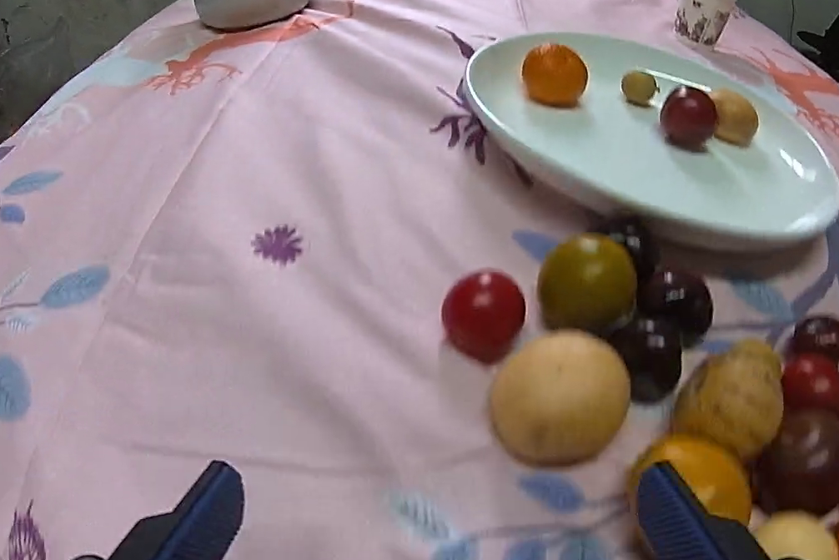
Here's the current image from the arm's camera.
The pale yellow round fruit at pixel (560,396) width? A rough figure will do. ~5cm
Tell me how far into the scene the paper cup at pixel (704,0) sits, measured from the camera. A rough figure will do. ~42cm
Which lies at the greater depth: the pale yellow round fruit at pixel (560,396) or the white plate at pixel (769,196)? the white plate
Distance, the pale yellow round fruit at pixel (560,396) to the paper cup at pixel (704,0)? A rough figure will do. ~52cm
